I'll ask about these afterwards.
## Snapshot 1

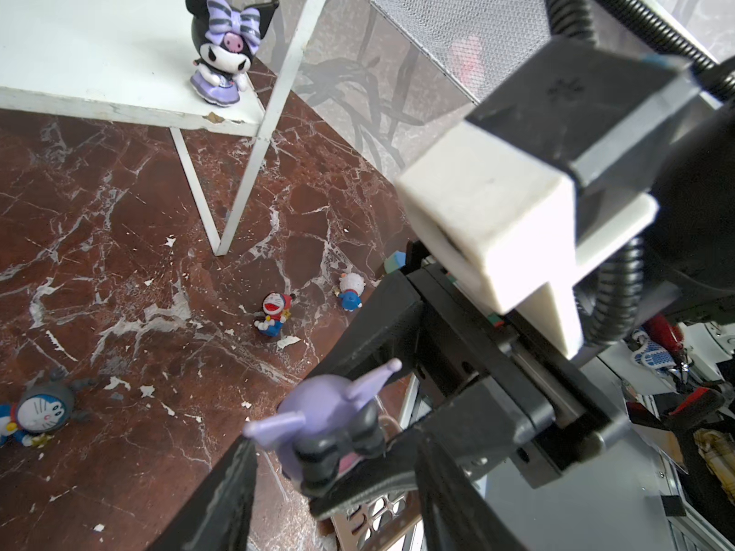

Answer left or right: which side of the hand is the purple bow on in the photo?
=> left
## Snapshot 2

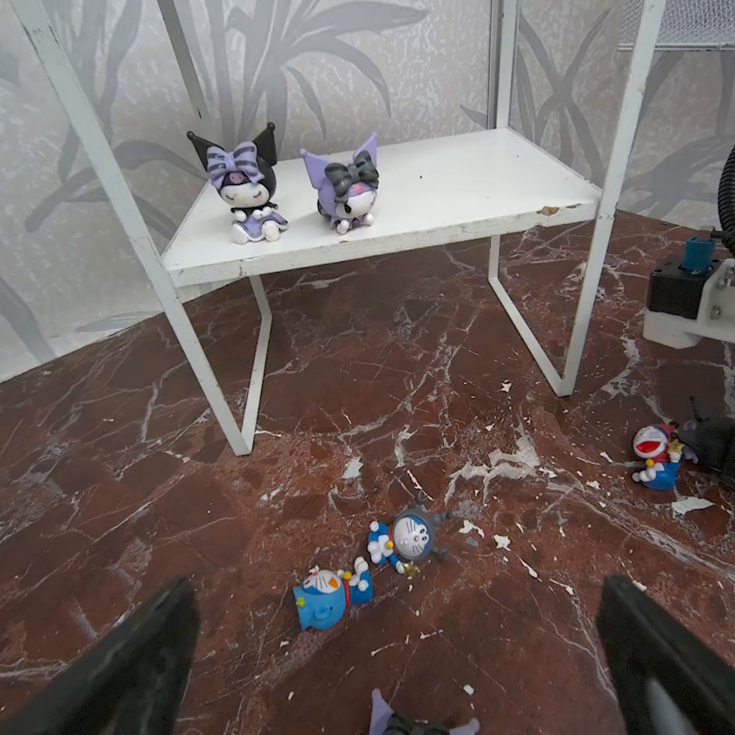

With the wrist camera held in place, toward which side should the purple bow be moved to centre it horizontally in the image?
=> right
